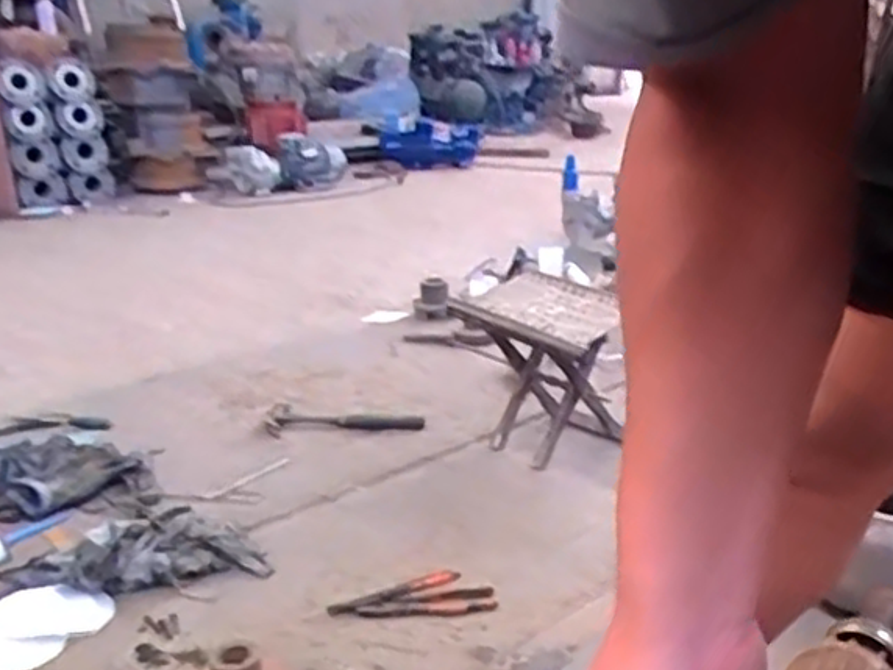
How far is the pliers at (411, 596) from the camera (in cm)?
141.1
